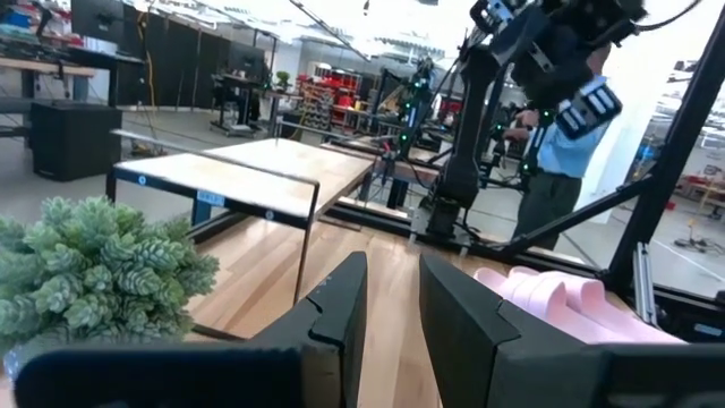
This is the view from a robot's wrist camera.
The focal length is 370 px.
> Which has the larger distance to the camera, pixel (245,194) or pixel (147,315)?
Pixel (245,194)
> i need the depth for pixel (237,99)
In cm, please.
438.8 centimeters
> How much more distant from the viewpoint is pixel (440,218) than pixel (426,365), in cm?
38.4 centimeters
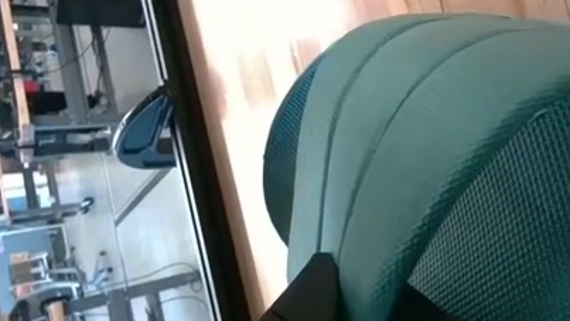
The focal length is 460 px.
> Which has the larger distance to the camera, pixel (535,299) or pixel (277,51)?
Pixel (277,51)
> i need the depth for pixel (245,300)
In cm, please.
32.4 centimeters
